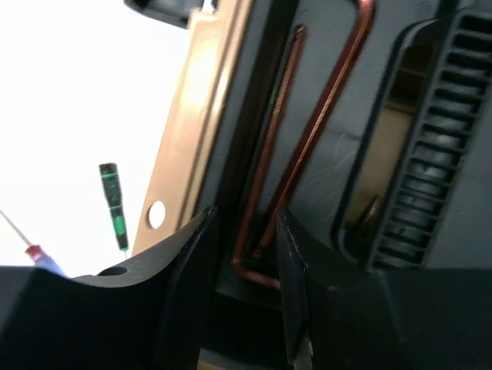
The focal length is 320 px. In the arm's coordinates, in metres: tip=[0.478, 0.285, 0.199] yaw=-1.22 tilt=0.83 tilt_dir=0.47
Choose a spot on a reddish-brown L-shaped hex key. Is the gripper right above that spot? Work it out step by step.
Reddish-brown L-shaped hex key: at (286, 187)
Going straight down, the gripper lands at: (261, 200)
Offset right in the image: about 0.016 m
Offset up in the image: about 0.008 m
Image right, in the arm's axes = (cos(yaw), sin(yaw)) = (cos(-1.22), sin(-1.22)) = (0.344, -0.939)
Image up, in the arm's axes = (-sin(yaw), cos(yaw)) = (0.939, 0.344)
Move = offset right * image right + offset up * image up = 0.016 * (0.344, -0.939) + 0.008 * (0.939, 0.344) = (0.013, -0.012) m
New position = tip + move = (0.478, 0.285) + (0.013, -0.012) = (0.491, 0.273) m
Distance to move = sqrt(0.013^2 + (-0.012)^2) = 0.018 m
Lined up (within 0.02 m)? 0.018 < 0.02, so yes
